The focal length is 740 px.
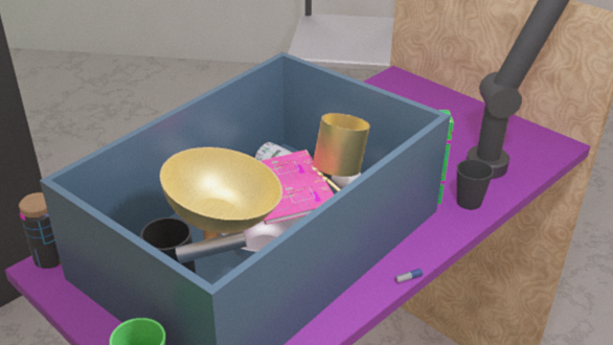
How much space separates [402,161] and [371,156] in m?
0.241

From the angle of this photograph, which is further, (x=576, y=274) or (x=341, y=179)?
(x=576, y=274)

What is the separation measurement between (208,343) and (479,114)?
3.255ft

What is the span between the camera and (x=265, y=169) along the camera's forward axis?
1238mm

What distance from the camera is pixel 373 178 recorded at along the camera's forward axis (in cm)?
121.6

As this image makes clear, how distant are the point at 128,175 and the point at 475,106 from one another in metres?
0.892

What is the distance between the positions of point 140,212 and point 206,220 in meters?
0.330

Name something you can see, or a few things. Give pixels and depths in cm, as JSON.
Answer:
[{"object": "mug", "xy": [341, 144], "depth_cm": 134.1}, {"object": "jar", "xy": [39, 231], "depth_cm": 127.3}, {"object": "bowl", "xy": [220, 189], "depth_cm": 125.3}, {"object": "cup", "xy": [472, 183], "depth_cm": 144.1}]

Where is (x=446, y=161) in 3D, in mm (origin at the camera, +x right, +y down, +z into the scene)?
(266, -20, 1443)

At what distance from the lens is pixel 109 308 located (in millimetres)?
1237

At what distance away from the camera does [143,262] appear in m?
1.069

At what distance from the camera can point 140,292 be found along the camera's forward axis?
1122 millimetres

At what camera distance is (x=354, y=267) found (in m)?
1.287

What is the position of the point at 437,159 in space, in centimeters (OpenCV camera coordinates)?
(24.0, -2.4, 138.8)

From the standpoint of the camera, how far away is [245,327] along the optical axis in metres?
1.078

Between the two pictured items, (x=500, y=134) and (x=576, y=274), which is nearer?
(x=500, y=134)

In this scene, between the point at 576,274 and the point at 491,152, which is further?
the point at 576,274

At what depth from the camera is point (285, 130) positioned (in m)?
1.650
